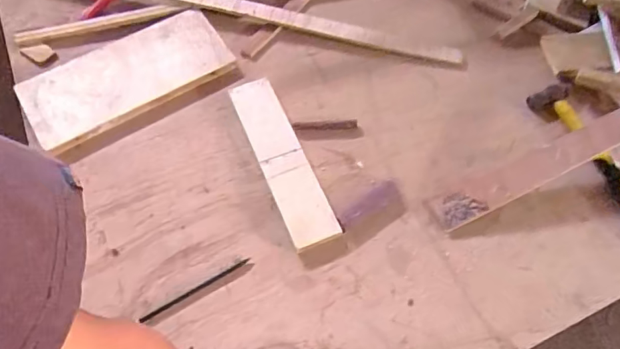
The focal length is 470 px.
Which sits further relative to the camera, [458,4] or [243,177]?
[458,4]

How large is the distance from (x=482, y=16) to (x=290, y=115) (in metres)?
0.38

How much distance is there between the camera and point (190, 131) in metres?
0.72

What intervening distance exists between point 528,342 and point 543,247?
12.7 centimetres

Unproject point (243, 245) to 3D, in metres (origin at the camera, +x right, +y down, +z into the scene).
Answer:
(-0.091, 0.097, 0.640)

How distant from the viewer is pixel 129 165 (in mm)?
698

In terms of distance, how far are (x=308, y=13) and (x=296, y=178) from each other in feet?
1.08

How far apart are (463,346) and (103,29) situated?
73.5 cm

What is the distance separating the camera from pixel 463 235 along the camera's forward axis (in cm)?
64.3

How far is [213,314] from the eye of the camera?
1.972ft

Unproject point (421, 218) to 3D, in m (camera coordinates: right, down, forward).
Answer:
(0.155, 0.062, 0.651)

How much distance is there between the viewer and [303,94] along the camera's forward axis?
0.75m

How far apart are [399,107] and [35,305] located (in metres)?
0.59

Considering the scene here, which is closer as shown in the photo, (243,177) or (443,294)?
(443,294)

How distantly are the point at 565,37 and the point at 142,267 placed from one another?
750mm

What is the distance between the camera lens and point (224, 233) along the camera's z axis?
64.8cm

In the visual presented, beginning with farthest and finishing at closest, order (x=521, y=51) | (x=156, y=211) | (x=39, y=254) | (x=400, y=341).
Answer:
(x=521, y=51), (x=156, y=211), (x=400, y=341), (x=39, y=254)

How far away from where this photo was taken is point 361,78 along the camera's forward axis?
2.493ft

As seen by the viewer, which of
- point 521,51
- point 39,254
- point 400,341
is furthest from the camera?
point 521,51

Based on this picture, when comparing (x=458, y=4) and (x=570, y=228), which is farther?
(x=458, y=4)

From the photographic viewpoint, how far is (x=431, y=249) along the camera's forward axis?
2.079 ft

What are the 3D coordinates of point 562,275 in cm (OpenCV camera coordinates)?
(32.4, 12.9, 60.1)

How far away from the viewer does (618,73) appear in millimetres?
745
